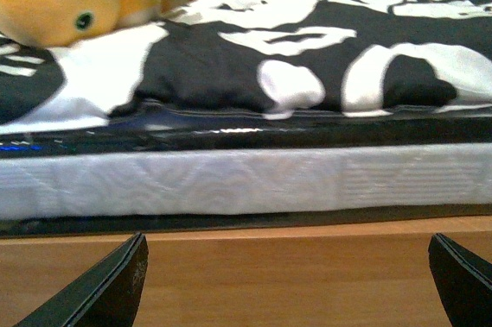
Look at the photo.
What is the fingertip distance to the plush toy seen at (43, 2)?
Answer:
11.7 in
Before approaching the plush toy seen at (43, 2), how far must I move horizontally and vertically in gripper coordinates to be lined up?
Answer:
left 7.2 in and up 1.9 in
